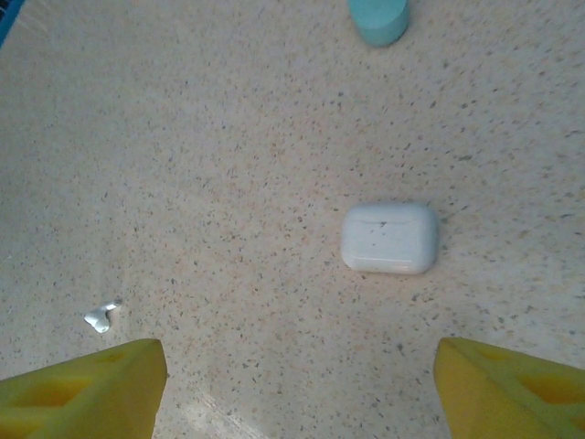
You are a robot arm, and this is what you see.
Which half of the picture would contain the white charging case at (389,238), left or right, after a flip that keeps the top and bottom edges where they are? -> left
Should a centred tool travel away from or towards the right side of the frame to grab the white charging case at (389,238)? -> towards
